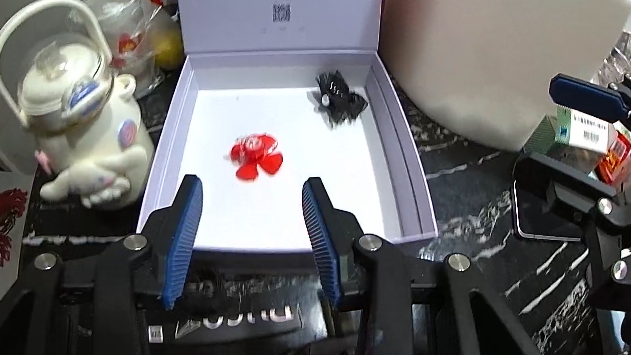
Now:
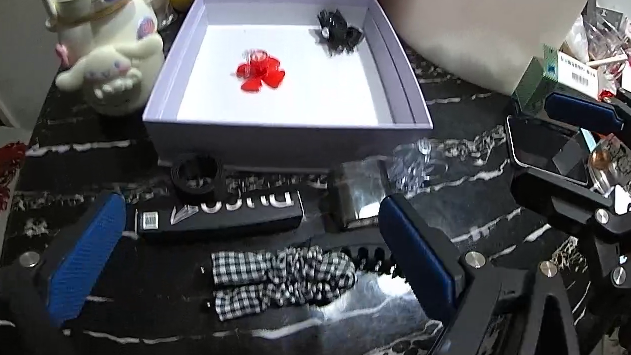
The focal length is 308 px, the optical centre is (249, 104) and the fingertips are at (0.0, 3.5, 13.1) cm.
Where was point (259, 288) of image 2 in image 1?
out of view
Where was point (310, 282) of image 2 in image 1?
out of view
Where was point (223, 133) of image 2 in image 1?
[219, 254]
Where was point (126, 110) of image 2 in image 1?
[117, 206]
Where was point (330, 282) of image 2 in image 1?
out of view
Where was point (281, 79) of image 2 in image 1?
[278, 166]
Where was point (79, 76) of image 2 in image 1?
[63, 189]
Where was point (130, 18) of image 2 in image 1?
[108, 125]
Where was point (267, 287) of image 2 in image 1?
out of view
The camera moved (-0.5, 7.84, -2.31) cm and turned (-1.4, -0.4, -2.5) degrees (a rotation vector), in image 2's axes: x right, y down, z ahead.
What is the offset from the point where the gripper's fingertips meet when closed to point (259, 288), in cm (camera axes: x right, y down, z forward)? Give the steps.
In image 1: out of view, so can't triangulate
Depth ~ 17.3 cm
Right of the camera ~ 0.7 cm
Down from the camera ~ 11.8 cm
Offset = (right, down, depth) - fingertips = (0.7, 11.8, 17.3) - (0.0, 3.5, 13.1) = (0.7, 8.3, 4.2) cm
Between the fingers? no
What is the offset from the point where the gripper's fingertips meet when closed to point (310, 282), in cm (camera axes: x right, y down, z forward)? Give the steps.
In image 1: out of view, so can't triangulate
Depth ~ 16.7 cm
Right of the camera ~ 3.9 cm
Down from the camera ~ 11.1 cm
Offset = (right, down, depth) - fingertips = (3.9, 11.1, 16.7) - (0.0, 3.5, 13.1) = (3.9, 7.6, 3.6) cm
Between the fingers? no
